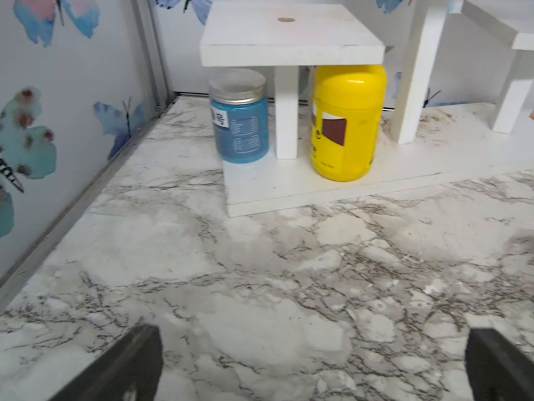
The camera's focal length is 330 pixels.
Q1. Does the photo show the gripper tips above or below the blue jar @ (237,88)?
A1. below

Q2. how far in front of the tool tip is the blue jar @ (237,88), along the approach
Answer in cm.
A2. approx. 26.9 centimetres

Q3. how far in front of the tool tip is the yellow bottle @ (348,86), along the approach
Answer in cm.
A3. approx. 22.9 centimetres

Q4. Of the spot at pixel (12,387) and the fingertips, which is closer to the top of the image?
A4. the fingertips

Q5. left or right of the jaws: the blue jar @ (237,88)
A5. left

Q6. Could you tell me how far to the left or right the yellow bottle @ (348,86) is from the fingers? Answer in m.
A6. right 0.033 metres

